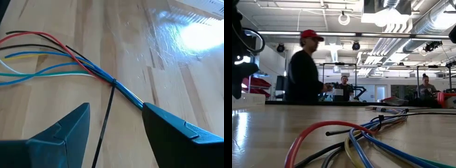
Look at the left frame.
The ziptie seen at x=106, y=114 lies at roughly 0.197 meters from the camera.
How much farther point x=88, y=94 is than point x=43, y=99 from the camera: 0.029 meters.
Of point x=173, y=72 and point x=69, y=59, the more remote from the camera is point x=173, y=72.
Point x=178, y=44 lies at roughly 0.361 meters from the camera.
